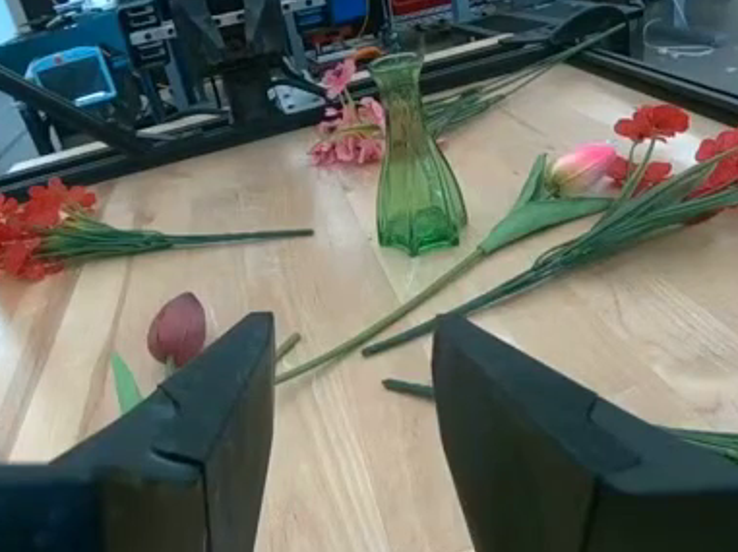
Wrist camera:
Relative to my fingertips, how far to the side is the green vase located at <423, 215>? In metres, please. Answer in JSON. Positive means right. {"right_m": 0.073}
Relative to my fingertips, how far to the side is the dark maroon tulip located at <177, 328>? In metres, please. Answer in JSON. Positive means right. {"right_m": -0.086}
Relative to my fingertips, how far to the side is the pink tulip located at <582, 165>? In metres, please. Answer in JSON. Count right as positive. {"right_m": 0.180}
Relative to my fingertips, how far to the side is the bloom located at <659, 119>? In metres, please. Answer in JSON. Use signs: + is right. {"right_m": 0.239}
